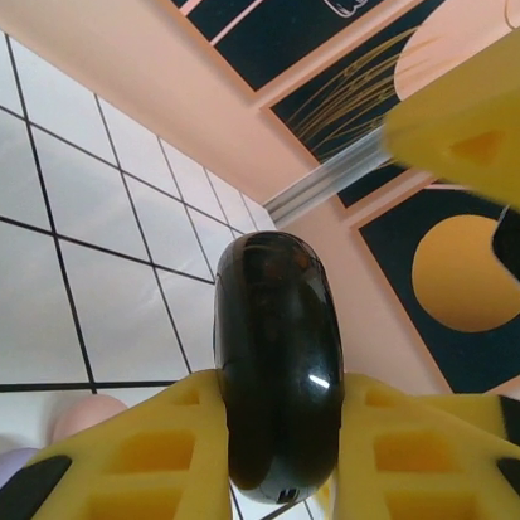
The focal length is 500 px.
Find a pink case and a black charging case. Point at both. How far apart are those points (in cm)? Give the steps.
Pink case: pixel (83, 414), depth ≈ 23.1 cm
Black charging case: pixel (278, 382), depth ≈ 7.2 cm
Gap across the image ≈ 11.3 cm
Depth gap = 23.1 - 7.2 = 15.9 cm
Total distance = √(gap across the image² + depth gap²) = √(11.3² + 15.9²) = 19.5 cm
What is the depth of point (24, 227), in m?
0.295
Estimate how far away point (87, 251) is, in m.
0.335
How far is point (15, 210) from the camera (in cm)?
29.5
